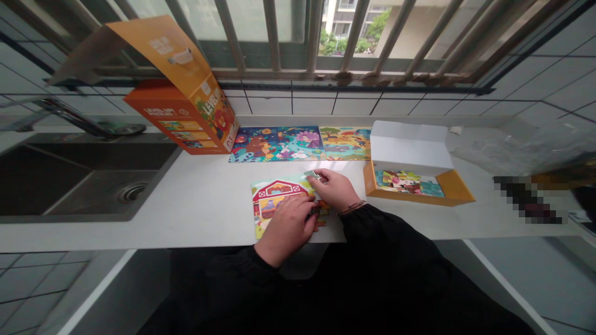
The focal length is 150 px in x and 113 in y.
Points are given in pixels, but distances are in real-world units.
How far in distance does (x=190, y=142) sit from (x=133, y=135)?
33.3 cm

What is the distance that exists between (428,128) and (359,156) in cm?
21.9

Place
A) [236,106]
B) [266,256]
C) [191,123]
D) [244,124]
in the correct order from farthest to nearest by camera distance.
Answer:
[244,124] > [236,106] > [191,123] > [266,256]

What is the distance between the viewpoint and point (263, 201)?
1.236ft

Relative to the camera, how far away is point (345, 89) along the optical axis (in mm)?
482

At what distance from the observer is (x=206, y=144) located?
1.419 feet

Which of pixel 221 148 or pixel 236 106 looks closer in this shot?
pixel 221 148

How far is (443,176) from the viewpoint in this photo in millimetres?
422

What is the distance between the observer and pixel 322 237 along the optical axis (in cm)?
32.2

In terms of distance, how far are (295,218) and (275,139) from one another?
1.261 feet

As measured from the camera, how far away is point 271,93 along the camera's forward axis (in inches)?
19.15

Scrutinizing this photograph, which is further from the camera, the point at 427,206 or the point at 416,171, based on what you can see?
the point at 416,171

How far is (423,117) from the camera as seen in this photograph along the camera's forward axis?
594 millimetres

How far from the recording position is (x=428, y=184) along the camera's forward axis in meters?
0.427

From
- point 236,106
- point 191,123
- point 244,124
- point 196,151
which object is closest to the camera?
point 191,123

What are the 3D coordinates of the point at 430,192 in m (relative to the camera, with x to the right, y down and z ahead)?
(0.350, 0.087, 0.410)

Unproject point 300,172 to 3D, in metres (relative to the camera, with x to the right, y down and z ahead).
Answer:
(-0.005, 0.015, 0.438)

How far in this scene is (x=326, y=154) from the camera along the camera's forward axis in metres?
0.500

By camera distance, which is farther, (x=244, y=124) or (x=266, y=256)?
(x=244, y=124)

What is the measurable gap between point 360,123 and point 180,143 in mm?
632

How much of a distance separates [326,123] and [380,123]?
21.2 centimetres

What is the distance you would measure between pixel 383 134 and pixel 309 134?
0.253 meters

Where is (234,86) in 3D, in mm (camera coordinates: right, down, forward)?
(-208, -336, 460)
